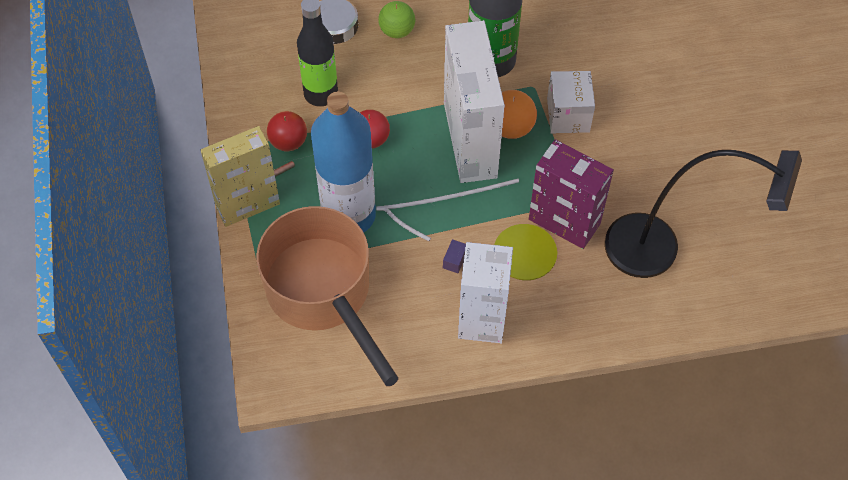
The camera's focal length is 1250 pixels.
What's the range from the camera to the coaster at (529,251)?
2.00 metres
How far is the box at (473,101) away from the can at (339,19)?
0.42 metres
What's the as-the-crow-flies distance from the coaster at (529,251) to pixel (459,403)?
0.67 metres
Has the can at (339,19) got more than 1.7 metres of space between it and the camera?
Yes
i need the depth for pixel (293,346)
1.92 metres
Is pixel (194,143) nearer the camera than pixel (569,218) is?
No
